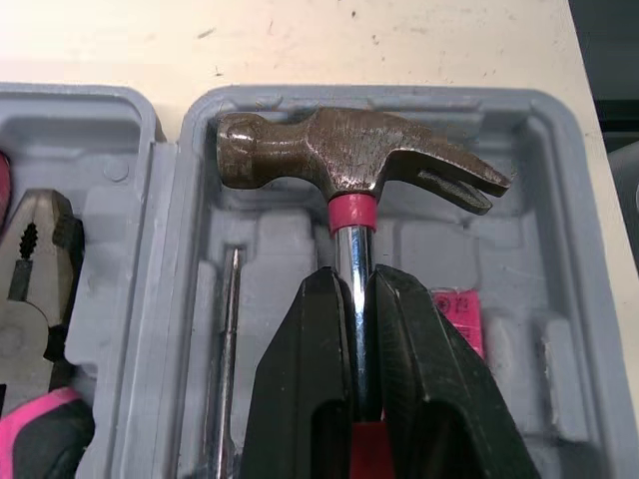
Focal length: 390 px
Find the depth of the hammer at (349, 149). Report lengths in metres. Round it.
Approximately 0.10 metres.

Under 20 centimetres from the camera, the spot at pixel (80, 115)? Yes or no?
yes

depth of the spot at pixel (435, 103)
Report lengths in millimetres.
118 millimetres.

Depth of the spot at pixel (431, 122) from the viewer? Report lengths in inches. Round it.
5 inches or so.

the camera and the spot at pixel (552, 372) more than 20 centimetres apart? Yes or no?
no

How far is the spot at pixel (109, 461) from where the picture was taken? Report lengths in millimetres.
Roughly 93 millimetres.

